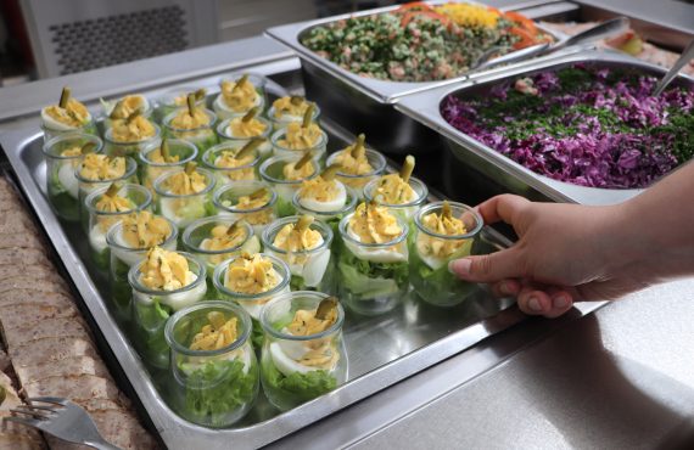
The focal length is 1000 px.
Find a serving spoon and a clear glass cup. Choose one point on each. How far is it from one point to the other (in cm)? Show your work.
Serving spoon: pixel (558, 46), depth ≈ 112.8 cm
Clear glass cup: pixel (211, 370), depth ≈ 68.7 cm
Gap in the image plane ≈ 45.0 cm
Depth gap = 112.8 − 68.7 = 44.1 cm
Total distance = √(gap in the image plane² + depth gap²) = √(45.0² + 44.1²) = 63.0 cm
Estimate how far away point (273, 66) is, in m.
1.16
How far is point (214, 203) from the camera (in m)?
0.85
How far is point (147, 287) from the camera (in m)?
0.74
